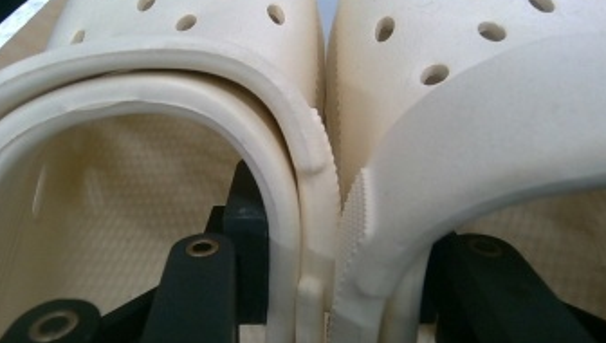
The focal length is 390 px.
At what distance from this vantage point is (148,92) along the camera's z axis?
74mm

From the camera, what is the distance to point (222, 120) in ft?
0.24

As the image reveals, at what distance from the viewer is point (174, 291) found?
6.1 cm

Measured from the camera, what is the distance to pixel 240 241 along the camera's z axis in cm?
7.8
